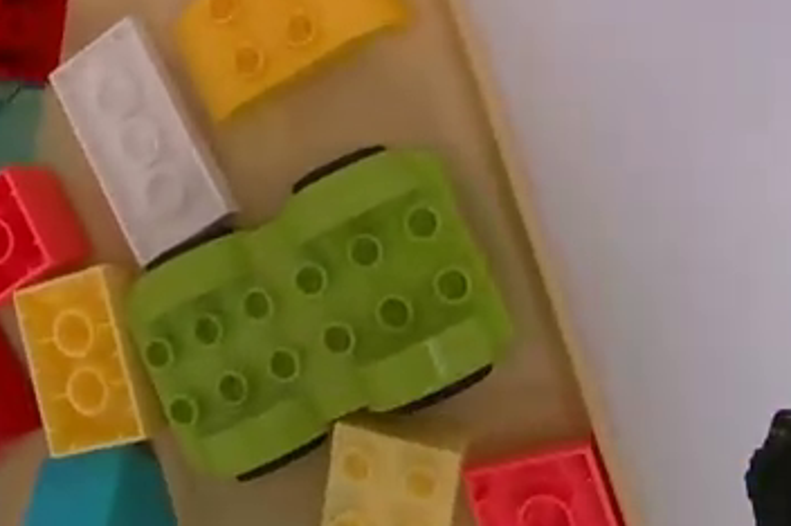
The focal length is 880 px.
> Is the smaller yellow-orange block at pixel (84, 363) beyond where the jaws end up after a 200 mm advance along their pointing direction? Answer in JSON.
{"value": false}
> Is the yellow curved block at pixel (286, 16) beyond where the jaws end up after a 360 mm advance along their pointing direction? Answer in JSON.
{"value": false}
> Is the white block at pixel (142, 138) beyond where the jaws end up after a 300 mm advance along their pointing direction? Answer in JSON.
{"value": false}
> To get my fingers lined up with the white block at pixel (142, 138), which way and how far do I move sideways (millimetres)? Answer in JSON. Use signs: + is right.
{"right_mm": -51}
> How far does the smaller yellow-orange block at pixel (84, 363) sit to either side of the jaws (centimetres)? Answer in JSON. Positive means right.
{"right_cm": -6.7}
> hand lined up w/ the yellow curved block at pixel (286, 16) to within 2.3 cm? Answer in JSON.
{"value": true}
